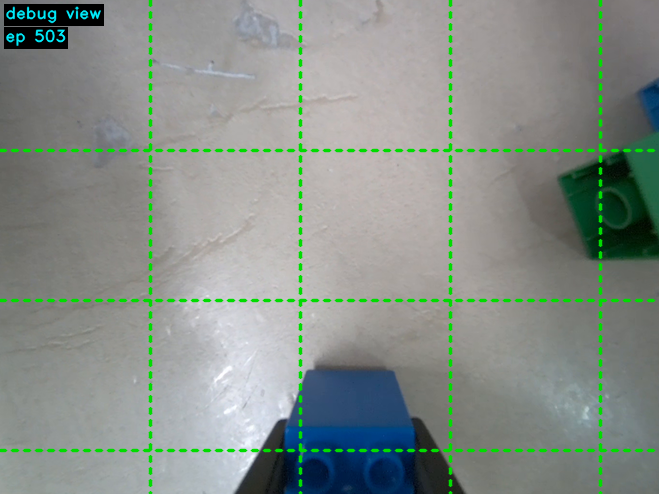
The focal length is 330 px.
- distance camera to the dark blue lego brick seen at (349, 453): 78 mm
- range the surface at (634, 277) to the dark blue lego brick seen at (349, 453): 118 mm
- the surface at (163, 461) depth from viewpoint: 125 mm
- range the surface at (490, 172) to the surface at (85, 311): 161 mm
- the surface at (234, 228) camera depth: 127 mm
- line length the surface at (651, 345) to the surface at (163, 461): 185 mm
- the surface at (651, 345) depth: 111 mm
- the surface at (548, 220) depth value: 116 mm
